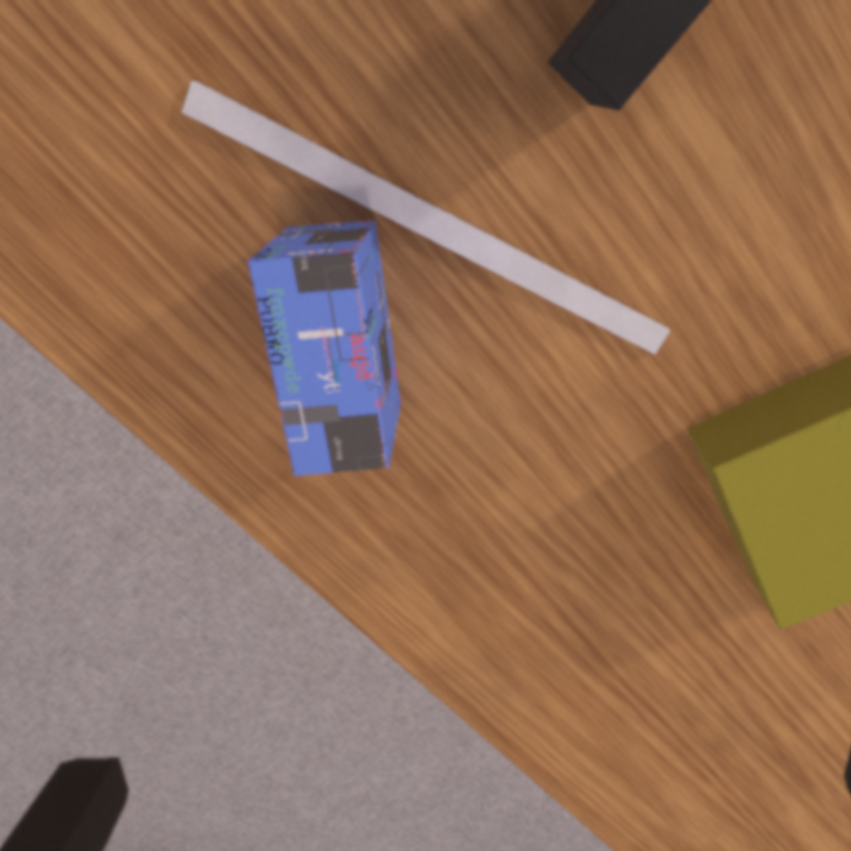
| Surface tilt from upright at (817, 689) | 90 degrees |
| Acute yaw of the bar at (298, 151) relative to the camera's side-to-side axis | 25 degrees |
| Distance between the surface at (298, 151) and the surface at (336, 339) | 8.9 cm |
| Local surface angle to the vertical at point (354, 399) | 90 degrees |
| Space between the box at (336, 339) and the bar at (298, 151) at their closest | 0.4 cm |
